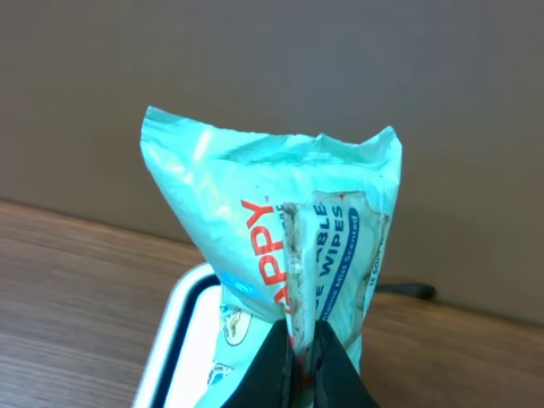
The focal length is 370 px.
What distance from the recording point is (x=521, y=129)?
0.568 ft

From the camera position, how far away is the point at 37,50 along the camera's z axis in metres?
0.218

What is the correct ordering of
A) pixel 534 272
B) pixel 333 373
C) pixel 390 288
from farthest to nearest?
pixel 390 288 > pixel 534 272 > pixel 333 373

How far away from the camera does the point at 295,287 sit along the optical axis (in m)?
0.082

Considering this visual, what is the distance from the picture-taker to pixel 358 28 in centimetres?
16.3

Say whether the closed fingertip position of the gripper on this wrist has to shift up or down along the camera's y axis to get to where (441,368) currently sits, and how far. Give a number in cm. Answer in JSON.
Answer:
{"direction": "down", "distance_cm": 8.4}

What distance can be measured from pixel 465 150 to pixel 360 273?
0.134 m

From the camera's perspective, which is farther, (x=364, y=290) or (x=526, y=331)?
(x=526, y=331)

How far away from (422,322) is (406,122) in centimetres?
16.8

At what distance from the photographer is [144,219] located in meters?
0.299

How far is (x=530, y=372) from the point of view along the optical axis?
0.832 ft

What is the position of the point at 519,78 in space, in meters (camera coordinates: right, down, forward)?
(0.113, -0.057, 0.158)

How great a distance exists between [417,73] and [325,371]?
151 millimetres

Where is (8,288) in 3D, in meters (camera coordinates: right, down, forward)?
(-0.186, 0.060, 0.276)

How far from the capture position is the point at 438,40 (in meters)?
0.156

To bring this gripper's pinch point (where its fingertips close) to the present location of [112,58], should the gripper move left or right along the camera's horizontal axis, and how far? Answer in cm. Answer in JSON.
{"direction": "left", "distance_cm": 9.5}

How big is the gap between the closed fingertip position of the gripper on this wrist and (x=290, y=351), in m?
0.019

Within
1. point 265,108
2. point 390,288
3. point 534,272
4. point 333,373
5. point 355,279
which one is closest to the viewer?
point 333,373

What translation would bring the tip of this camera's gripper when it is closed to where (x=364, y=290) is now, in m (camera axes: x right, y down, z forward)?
(0.017, -0.011, 0.002)

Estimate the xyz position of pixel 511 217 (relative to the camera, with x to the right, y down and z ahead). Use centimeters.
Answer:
(14.5, 0.8, 20.9)

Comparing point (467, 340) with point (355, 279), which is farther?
point (467, 340)

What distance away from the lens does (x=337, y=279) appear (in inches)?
3.50

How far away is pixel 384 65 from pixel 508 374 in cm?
23.8

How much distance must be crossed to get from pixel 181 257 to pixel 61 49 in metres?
0.164

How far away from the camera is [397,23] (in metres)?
0.156

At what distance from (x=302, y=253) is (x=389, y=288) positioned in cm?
22.9
